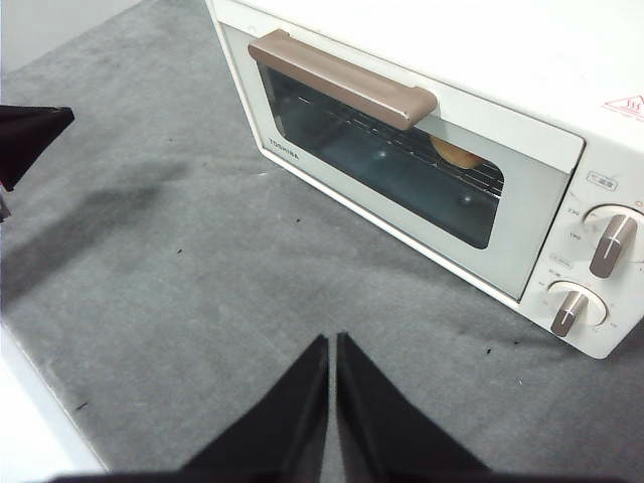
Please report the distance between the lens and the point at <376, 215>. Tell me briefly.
42.9 cm.

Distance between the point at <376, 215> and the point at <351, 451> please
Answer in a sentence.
They're about 33.8 cm apart.

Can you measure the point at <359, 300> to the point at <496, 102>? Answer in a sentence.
My estimate is 21.8 cm.

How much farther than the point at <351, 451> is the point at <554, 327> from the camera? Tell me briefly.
by 19.3 cm

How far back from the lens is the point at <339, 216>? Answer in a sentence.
The depth is 46.0 cm.

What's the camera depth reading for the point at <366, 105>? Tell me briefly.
About 26.6 cm.

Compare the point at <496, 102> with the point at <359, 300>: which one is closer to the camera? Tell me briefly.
Closer: the point at <496, 102>

